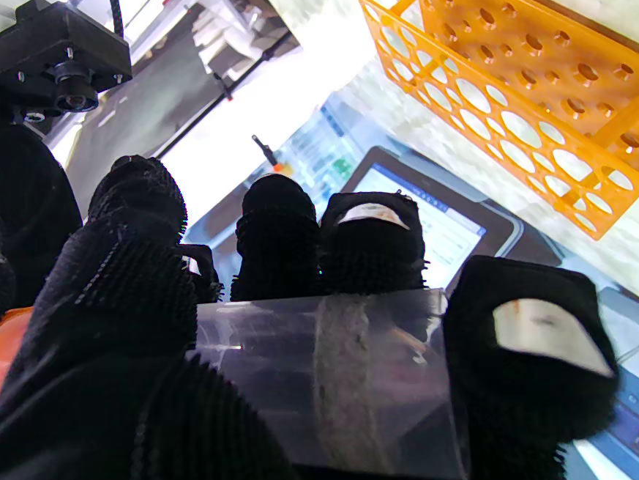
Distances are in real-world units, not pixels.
From the spot at 350,68 to the spot at 312,127 it is 42.8 cm.
Of the spot at 312,127 and the spot at 637,182, the one farther from the camera is the spot at 312,127.
Of the spot at 635,329 and the spot at 263,54, the one nearer the lens is the spot at 635,329.
Looking at the spot at 350,68 and the spot at 216,119, the one further back is the spot at 216,119.
The camera is separated from the spot at 445,91 by 30.6 cm.
